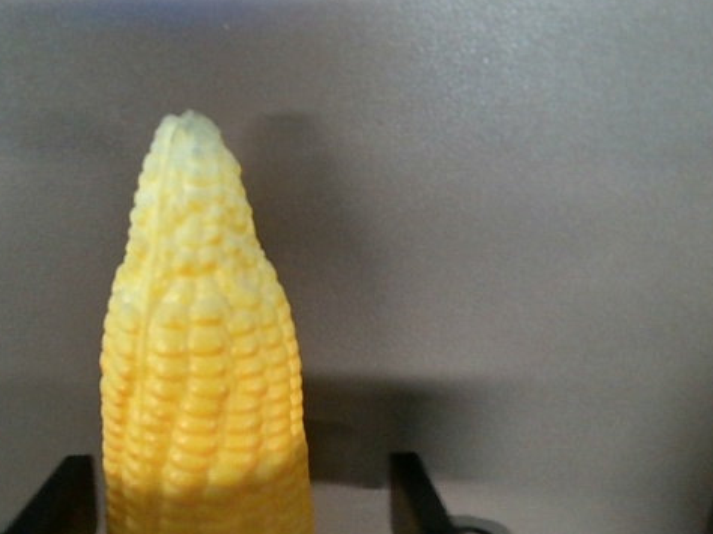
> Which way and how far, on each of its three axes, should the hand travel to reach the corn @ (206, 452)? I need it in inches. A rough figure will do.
left 0 inches / up 1 inch / back 2 inches
